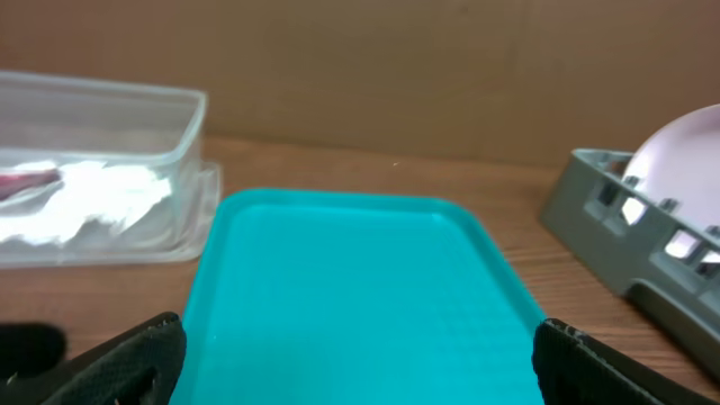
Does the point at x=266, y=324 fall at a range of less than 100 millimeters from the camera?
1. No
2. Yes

1.

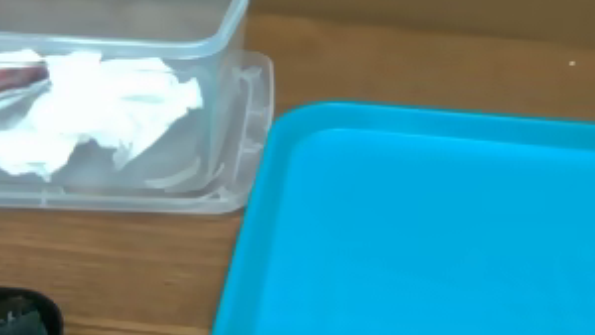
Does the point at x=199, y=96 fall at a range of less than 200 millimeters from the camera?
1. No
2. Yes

1.

